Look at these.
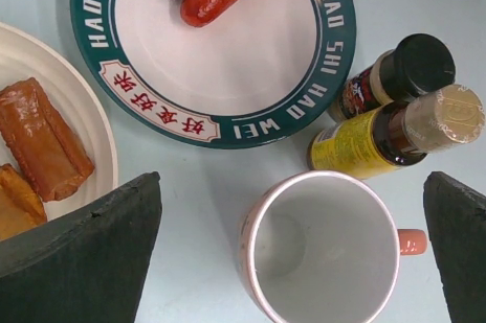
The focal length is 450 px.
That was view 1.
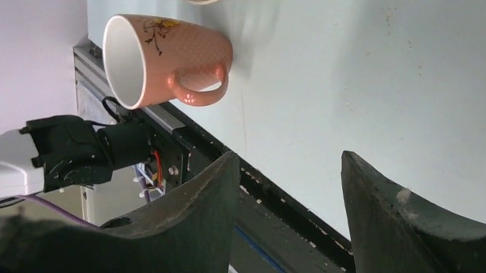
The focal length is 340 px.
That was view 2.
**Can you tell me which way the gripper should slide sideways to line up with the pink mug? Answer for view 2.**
left

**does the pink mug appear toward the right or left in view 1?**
right

